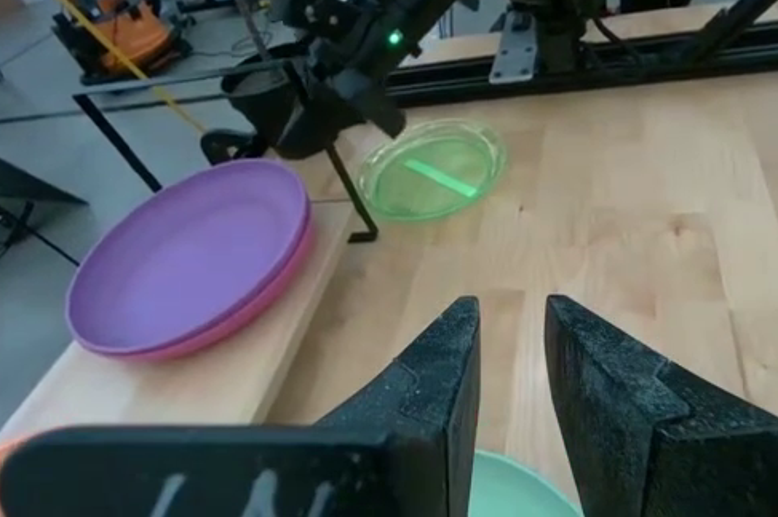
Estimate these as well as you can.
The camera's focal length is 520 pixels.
### Where is the teal plate located at (513, 489) relative to my fingertips, in my own frame? No need to be exact.
1 inch right, 6 inches down, 5 inches forward

### I want to know the distance between the gripper fingertips and the purple plate located at (192, 256). No need to be exact.
approx. 15 inches

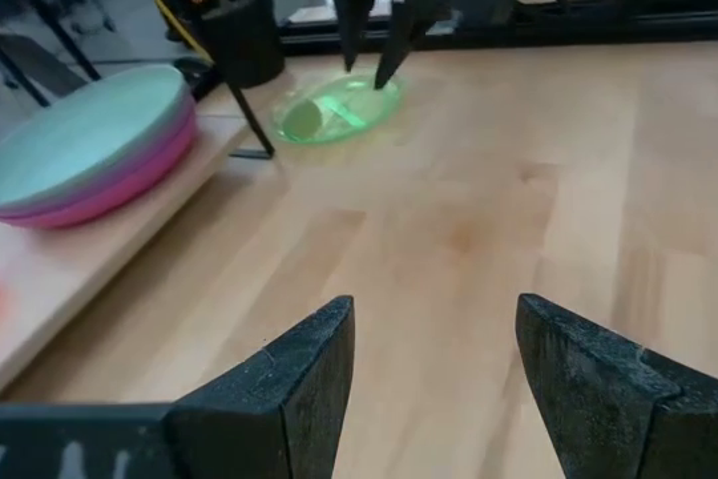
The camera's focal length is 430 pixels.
### I want to know the distance between the gripper fingertips and the magenta plate located at (116, 180). No need to be exact.
approx. 13 inches

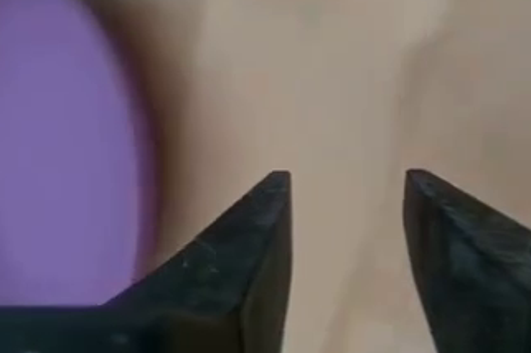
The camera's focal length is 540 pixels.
### I want to know the distance between the gripper fingertips and the purple plate located at (15, 134). No need to be exact.
approx. 9 inches

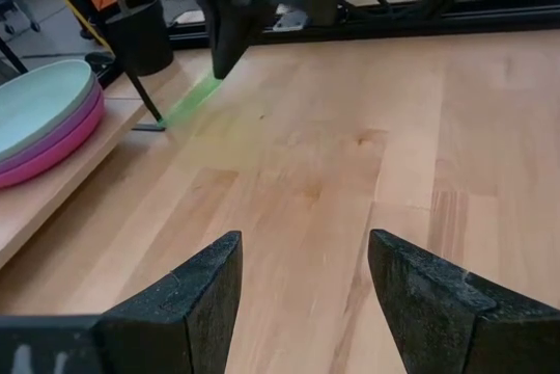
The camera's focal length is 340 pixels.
### I want to know the distance between the gripper fingertips and the magenta plate located at (43, 158). No need to be exact.
approx. 13 inches

